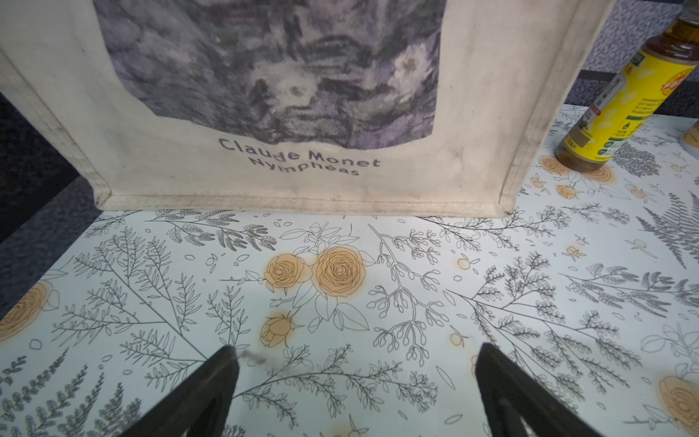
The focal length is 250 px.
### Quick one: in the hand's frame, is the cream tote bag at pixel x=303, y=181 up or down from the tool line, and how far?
up by 1.0 in

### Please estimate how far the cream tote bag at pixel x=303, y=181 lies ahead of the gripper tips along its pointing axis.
4.6 in

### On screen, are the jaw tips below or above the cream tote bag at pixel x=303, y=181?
below

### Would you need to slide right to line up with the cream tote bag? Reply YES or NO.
NO

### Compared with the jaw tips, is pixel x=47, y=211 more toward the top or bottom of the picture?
top

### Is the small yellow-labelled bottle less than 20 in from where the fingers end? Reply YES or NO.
YES

